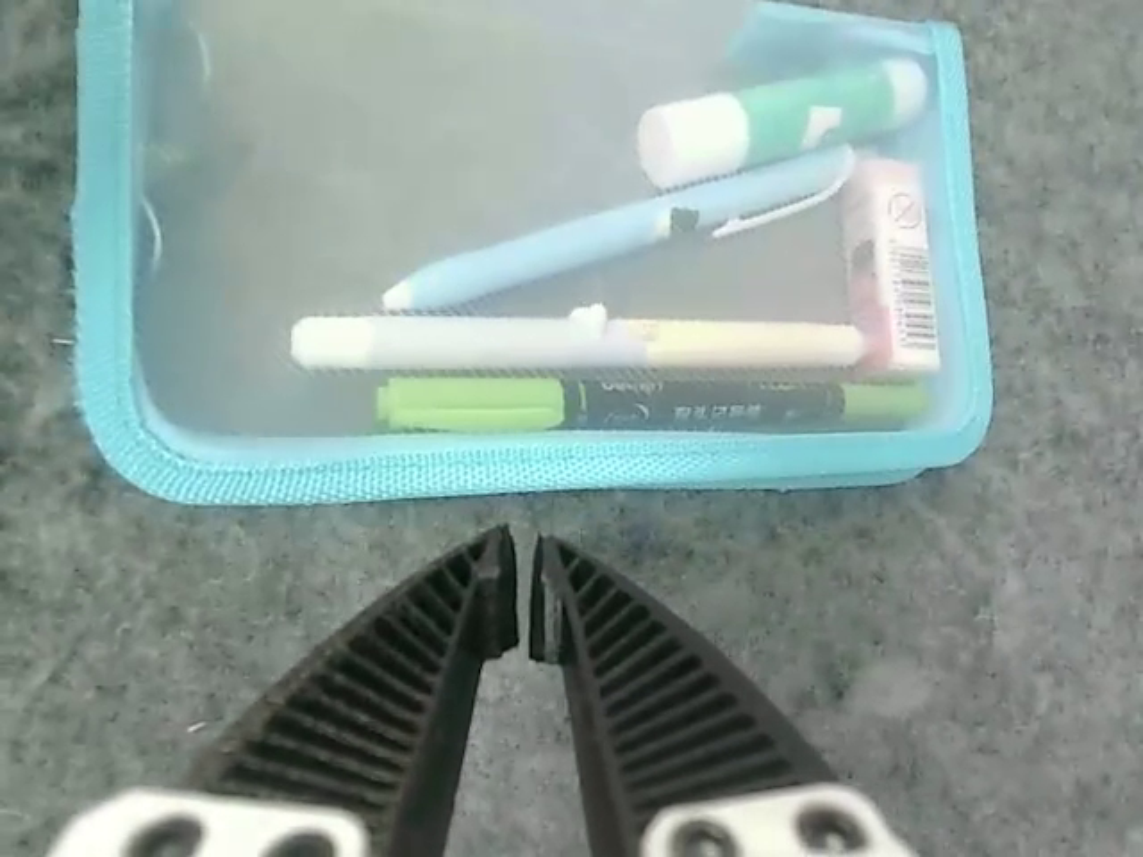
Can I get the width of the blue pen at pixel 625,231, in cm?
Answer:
1.3cm.
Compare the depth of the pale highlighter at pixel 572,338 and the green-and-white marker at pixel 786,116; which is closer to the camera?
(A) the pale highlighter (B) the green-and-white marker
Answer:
(A)
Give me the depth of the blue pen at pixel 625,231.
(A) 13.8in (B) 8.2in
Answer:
(B)
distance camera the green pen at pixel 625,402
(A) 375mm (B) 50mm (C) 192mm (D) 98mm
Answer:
(C)
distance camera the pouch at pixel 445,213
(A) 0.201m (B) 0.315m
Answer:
(A)
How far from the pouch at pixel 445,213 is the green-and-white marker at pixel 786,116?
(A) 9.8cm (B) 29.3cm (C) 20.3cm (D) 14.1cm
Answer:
(A)
